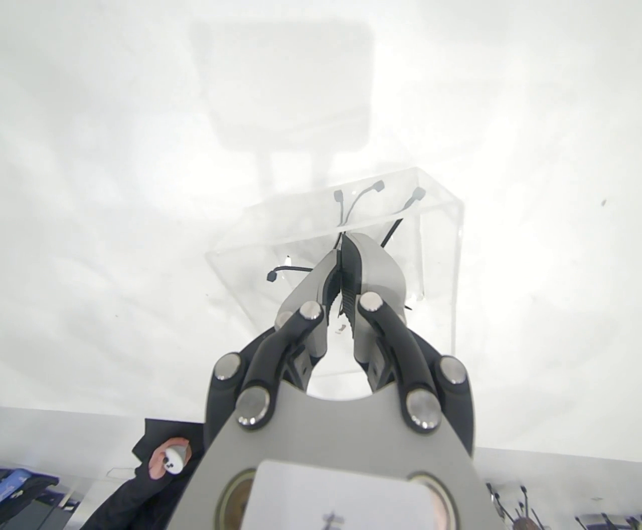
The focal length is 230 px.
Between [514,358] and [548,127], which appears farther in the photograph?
[514,358]

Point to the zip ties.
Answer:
(363, 192)

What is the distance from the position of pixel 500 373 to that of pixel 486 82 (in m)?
0.223

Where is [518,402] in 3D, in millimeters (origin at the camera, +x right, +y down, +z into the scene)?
(179, 156, 225)

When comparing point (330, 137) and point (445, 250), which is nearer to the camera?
point (330, 137)

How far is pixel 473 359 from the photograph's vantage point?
18.7 cm

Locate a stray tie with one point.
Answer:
(290, 268)

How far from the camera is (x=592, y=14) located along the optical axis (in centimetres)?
7.5

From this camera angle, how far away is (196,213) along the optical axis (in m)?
0.118

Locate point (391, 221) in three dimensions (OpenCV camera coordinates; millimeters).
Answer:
(27, -14, 119)

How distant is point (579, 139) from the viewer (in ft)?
0.317

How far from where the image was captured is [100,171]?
108mm

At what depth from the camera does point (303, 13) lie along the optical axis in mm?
77

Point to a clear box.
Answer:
(442, 211)

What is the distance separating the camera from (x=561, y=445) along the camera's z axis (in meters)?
0.285

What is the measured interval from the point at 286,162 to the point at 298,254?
52 millimetres

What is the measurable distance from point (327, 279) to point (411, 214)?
55 mm

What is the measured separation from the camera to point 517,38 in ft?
0.261

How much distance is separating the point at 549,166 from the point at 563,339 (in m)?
0.146

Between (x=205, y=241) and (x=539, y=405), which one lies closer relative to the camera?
(x=205, y=241)
